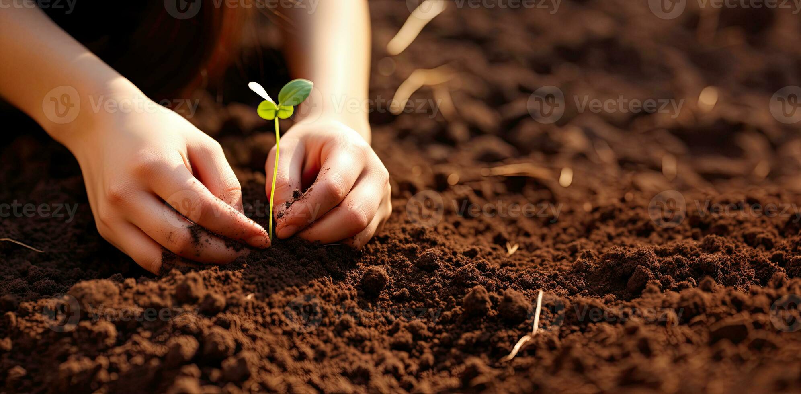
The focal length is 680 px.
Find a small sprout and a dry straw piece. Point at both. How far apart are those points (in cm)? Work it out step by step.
Small sprout: pixel (279, 113), depth ≈ 43.4 cm
Dry straw piece: pixel (529, 335), depth ≈ 37.5 cm
Offset in the image plane ≈ 19.7 cm
Depth offset = 43.4 − 37.5 = 5.9 cm
Straight-line distance = √(offset in the image plane² + depth offset²) = √(19.7² + 5.9²) = 20.6 cm
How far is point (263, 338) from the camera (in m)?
0.363
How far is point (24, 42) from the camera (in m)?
0.472
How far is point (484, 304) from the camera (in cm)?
39.0
